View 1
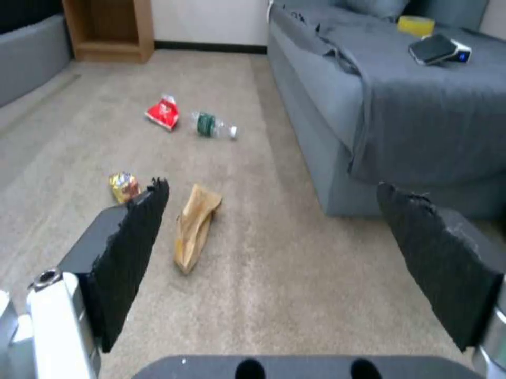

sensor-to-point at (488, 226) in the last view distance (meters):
0.688
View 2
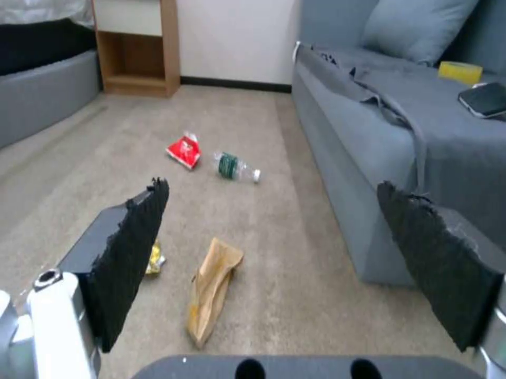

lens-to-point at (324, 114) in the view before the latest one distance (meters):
0.671
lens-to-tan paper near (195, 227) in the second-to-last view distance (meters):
0.596
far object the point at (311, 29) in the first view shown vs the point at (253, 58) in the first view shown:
point at (253, 58) in the first view shown
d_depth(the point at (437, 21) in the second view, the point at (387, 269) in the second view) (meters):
0.432
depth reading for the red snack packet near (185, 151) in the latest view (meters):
0.984
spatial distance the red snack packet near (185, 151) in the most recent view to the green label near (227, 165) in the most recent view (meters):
0.194
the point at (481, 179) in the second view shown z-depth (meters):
0.439
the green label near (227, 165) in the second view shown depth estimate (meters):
0.904
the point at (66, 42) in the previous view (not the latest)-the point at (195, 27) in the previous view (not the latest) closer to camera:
point at (66, 42) in the previous view (not the latest)
